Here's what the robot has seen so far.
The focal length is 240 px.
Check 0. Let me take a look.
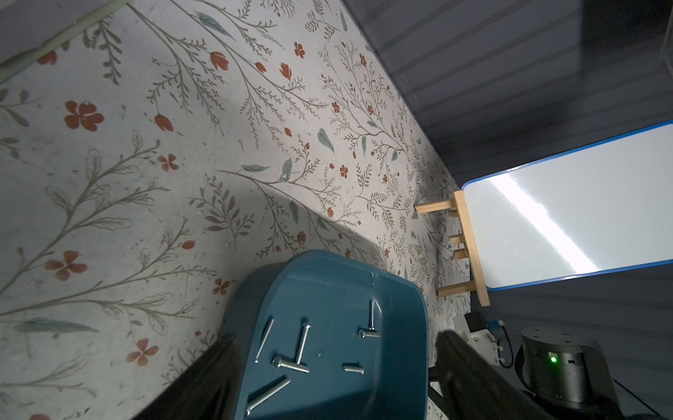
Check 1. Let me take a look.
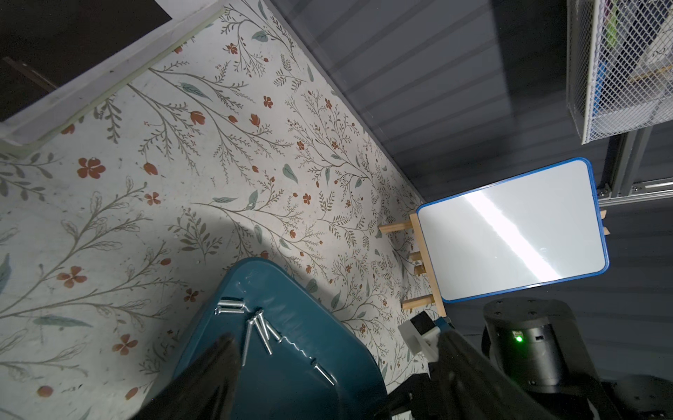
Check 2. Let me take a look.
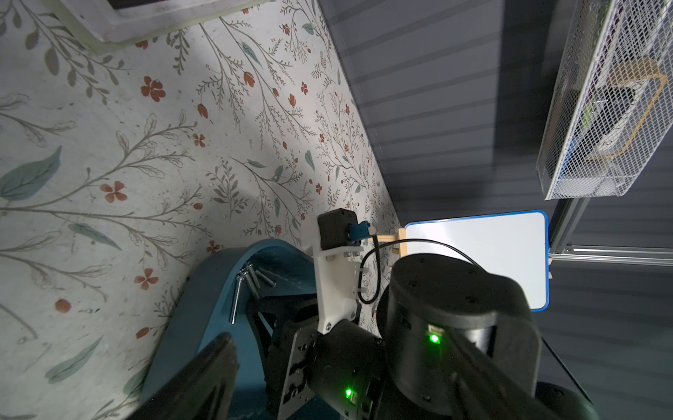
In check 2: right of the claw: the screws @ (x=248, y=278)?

no

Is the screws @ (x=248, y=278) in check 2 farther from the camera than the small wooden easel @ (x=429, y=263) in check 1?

no

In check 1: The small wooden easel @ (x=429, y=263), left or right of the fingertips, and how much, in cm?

18.8 centimeters right

